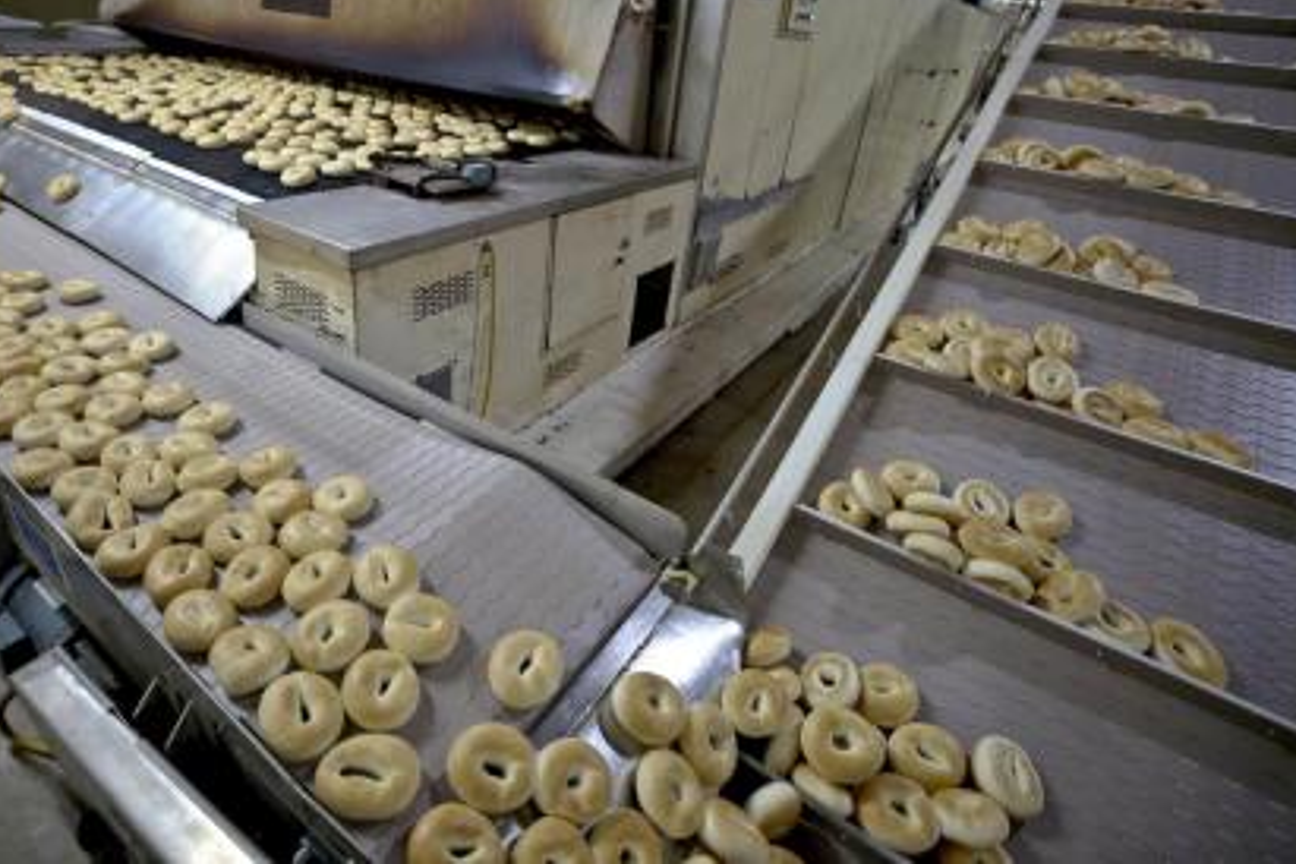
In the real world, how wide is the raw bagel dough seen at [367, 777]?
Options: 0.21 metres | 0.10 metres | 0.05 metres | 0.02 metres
0.10 metres

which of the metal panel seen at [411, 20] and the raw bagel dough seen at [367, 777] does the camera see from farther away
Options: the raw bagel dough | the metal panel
the metal panel

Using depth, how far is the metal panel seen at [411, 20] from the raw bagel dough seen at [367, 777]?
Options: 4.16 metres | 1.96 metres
1.96 metres

